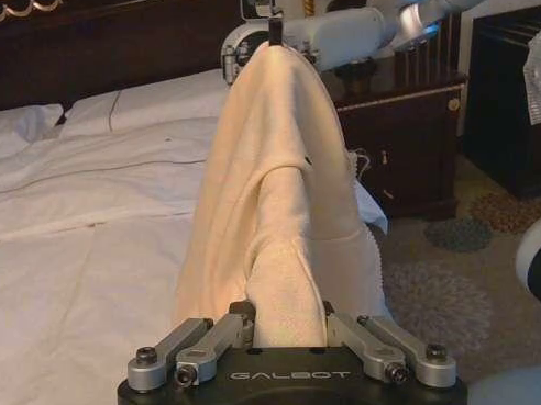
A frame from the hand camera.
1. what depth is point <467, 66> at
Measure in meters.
2.09
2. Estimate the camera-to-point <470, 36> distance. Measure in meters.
2.03
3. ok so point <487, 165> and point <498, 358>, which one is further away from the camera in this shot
point <487, 165>
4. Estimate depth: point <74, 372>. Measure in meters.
0.66
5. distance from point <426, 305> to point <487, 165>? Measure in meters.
0.93
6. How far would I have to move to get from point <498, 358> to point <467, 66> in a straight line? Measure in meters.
1.39
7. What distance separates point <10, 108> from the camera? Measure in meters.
1.91
